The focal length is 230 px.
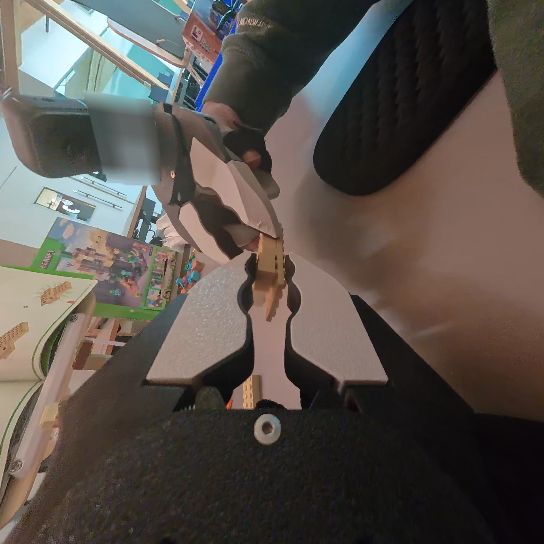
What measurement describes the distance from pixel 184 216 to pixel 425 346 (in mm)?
203

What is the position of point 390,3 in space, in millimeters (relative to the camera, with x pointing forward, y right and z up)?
(264, 138, 311)

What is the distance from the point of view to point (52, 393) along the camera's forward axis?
32.9 centimetres

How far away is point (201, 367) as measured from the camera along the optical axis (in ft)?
0.213

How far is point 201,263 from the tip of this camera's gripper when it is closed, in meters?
0.365

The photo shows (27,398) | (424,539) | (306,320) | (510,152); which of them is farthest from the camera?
(27,398)

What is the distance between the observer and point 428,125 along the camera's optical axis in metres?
0.172

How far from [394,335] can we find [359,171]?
17.3cm

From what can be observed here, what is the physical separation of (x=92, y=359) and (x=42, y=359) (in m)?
0.130

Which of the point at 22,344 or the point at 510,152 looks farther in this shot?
the point at 22,344

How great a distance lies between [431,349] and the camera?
141 mm

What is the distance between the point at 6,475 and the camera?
280mm

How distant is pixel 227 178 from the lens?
0.148m

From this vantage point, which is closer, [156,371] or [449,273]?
[156,371]

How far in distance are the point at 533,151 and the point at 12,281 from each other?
640 millimetres

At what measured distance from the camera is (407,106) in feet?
0.597

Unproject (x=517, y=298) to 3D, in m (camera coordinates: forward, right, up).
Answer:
(0.119, 0.128, -0.014)

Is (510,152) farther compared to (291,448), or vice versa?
(510,152)

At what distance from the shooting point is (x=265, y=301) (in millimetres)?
138

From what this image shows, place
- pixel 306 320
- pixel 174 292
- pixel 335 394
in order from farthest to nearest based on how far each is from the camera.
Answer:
pixel 174 292 → pixel 306 320 → pixel 335 394

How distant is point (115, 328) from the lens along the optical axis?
1506 mm

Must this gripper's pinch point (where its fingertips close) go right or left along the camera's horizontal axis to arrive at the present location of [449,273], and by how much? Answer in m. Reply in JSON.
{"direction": "right", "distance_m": 0.115}

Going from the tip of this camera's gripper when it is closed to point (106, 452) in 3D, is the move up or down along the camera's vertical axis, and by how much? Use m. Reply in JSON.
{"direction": "down", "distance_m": 0.047}

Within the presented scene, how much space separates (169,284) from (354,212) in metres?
0.529

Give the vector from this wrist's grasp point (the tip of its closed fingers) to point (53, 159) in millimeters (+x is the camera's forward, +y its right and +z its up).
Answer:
(2, -138, 63)

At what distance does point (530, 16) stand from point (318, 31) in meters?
0.165

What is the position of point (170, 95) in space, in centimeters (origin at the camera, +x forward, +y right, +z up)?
(306.6, -135.7, 237.7)
